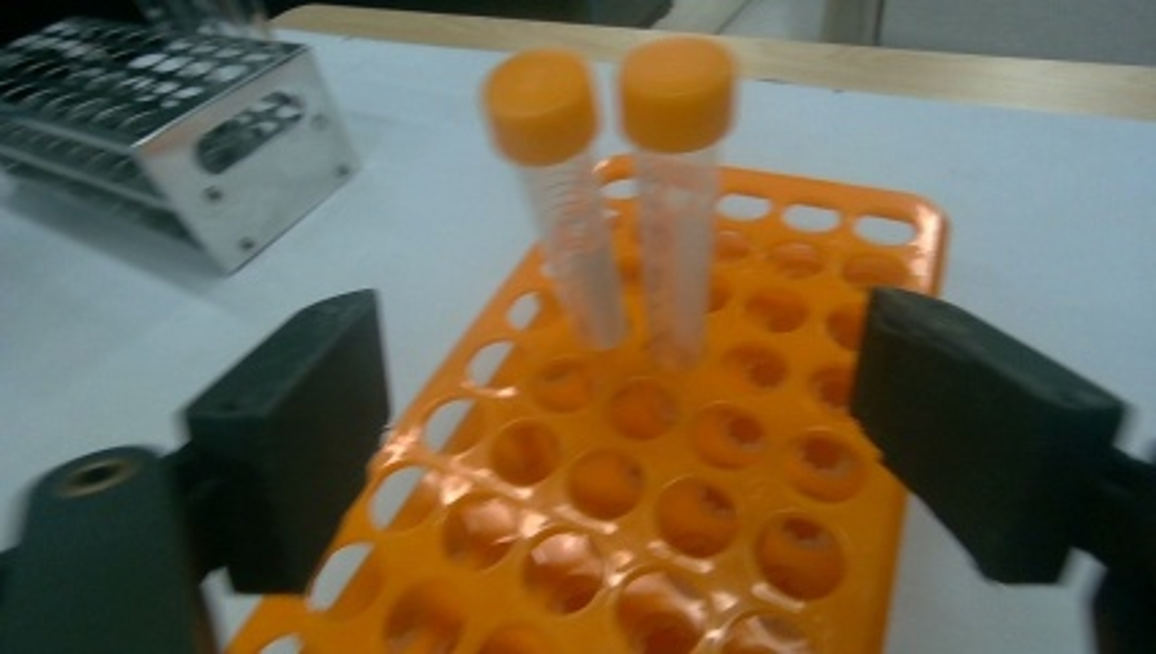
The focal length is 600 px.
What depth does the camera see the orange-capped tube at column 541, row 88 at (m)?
0.104 m.
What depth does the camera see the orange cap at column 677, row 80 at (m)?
0.098 m.
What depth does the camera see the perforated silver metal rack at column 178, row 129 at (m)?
0.261 m.
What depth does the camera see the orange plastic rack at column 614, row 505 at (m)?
0.138 m.
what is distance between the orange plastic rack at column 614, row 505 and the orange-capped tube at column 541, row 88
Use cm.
9.2 cm.
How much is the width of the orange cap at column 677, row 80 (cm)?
1.8 cm.
